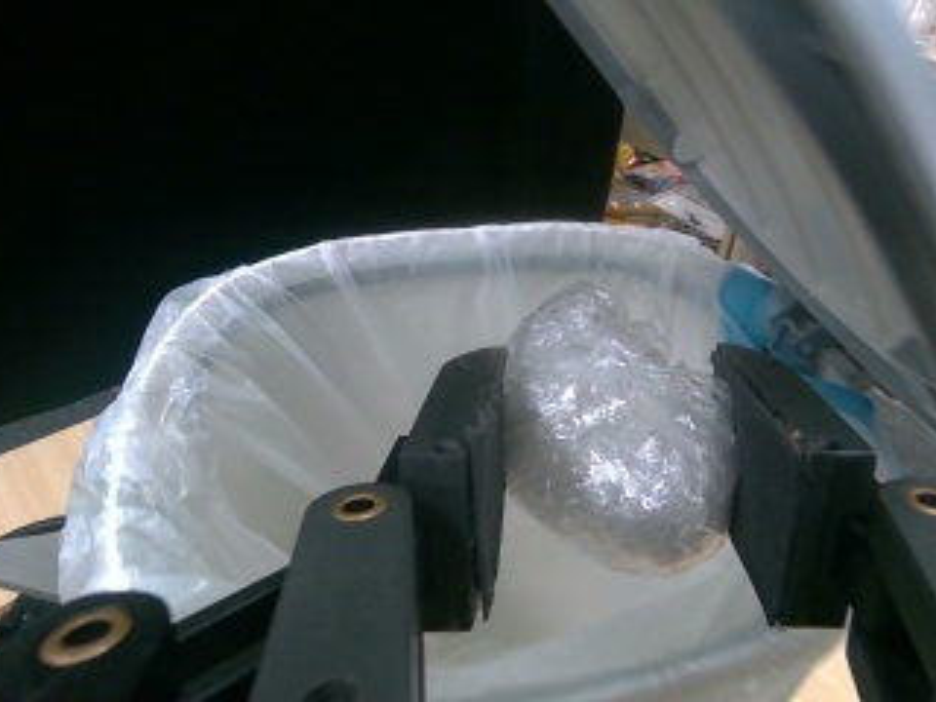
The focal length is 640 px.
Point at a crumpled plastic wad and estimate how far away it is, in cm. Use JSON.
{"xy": [615, 440], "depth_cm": 9.4}
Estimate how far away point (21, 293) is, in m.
1.052
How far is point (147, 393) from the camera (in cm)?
17.2
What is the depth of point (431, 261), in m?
0.255
